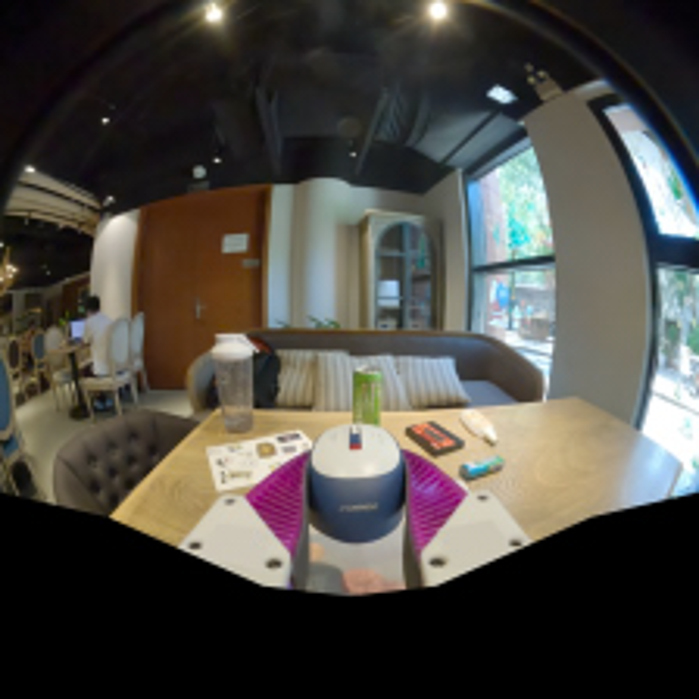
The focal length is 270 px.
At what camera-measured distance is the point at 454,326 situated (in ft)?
8.750

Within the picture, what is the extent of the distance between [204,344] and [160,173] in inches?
92.76

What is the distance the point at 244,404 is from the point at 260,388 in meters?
0.720

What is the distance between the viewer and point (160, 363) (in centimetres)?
283.5

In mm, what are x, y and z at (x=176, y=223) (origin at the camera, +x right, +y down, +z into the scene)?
(-2166, -1567, 2610)

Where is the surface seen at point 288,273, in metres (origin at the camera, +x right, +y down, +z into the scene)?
(-0.684, -0.844, 2.914)

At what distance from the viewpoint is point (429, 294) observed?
2.999 m

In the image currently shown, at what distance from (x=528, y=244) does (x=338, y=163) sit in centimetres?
229.5

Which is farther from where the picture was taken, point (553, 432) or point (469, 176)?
point (469, 176)

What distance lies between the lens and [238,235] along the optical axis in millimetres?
2823

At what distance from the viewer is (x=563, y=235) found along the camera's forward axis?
1087 millimetres

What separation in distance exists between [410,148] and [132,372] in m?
3.493

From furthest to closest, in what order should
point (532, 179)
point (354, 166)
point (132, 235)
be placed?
point (132, 235) > point (354, 166) > point (532, 179)

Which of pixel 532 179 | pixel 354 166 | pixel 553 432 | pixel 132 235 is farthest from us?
pixel 132 235

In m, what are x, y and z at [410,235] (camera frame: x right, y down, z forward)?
(0.646, -1.213, 2.705)

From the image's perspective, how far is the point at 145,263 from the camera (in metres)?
2.597

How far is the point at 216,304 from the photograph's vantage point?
2.893 metres

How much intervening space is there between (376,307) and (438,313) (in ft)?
2.617

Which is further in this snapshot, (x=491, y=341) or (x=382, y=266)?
(x=382, y=266)

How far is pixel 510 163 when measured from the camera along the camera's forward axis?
5.210 ft

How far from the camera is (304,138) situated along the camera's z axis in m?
2.245

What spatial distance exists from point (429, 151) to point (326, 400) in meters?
2.270

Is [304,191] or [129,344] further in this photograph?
[304,191]
